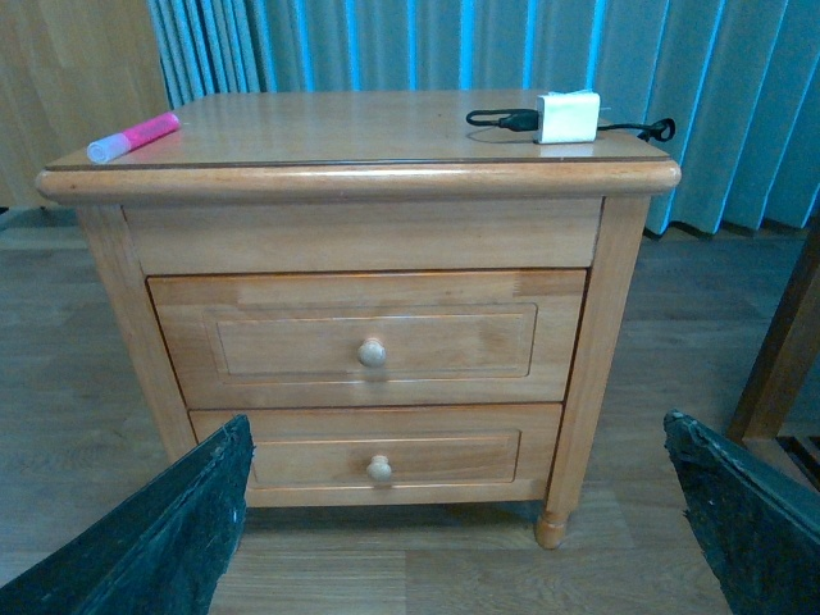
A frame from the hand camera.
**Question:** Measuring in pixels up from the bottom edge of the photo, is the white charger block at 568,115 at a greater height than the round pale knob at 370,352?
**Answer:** yes

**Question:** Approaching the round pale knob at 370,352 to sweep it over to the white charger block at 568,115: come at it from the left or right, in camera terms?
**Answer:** left

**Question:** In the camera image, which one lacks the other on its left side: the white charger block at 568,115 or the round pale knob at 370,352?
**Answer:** the round pale knob

